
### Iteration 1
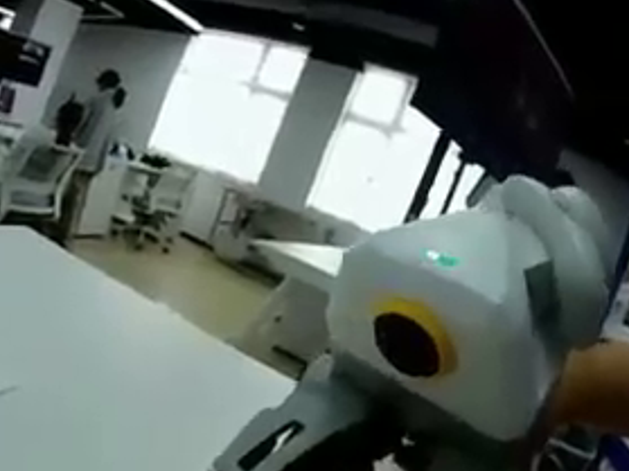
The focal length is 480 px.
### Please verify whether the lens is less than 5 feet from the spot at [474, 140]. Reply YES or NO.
YES.


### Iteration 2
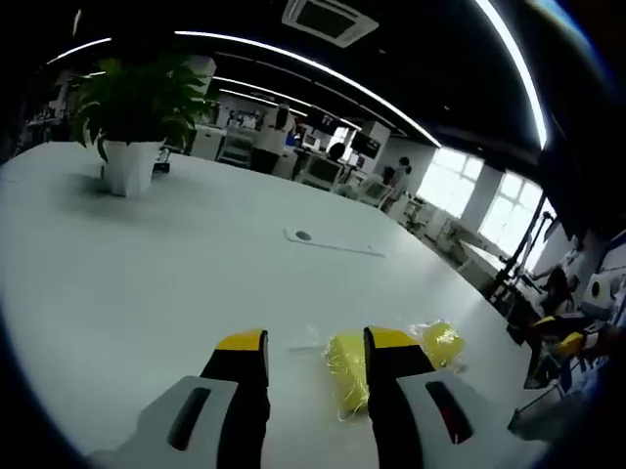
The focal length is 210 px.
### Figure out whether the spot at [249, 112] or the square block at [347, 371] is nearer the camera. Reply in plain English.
Going with the square block at [347, 371].

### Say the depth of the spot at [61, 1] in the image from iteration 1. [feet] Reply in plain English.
That's 17.6 feet.


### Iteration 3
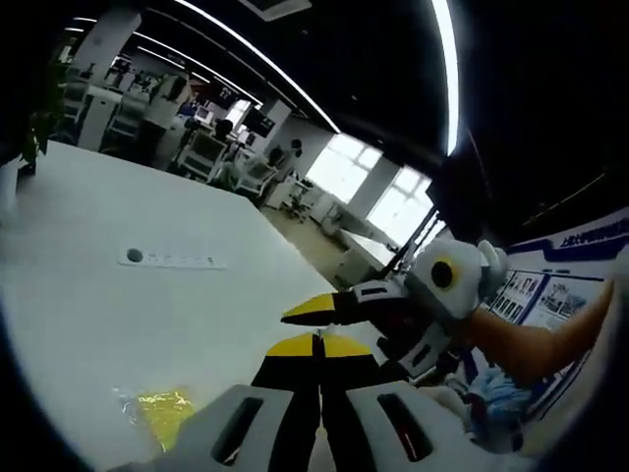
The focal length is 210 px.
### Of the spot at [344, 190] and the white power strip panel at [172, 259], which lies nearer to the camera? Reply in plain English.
The white power strip panel at [172, 259], I think.

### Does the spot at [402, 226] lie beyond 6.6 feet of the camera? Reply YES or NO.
YES.

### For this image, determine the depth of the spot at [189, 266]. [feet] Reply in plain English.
Estimated at 1.4 feet.

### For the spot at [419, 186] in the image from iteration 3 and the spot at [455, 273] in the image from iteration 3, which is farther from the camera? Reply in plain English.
The farther one is the spot at [419, 186] in the image from iteration 3.

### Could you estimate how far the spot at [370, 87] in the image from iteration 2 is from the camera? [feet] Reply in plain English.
The depth is 11.4 feet.

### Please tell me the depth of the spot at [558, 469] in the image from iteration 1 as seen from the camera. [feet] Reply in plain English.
4.8 feet, roughly.

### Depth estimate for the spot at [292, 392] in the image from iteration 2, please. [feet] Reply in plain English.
Depth: 0.5 feet.

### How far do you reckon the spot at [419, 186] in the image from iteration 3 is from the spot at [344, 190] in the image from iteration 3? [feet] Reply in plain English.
Close to 6.5 feet.

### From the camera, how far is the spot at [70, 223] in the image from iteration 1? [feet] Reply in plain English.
Estimated at 11.6 feet.

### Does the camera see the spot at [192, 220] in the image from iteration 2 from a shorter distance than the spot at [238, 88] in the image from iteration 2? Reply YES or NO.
YES.

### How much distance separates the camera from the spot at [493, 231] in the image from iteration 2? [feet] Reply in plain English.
Maybe 11.2 feet.

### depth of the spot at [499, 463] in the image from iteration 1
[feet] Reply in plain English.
0.4 feet or so.

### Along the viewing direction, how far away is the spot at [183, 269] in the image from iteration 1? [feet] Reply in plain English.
Depth: 14.2 feet.

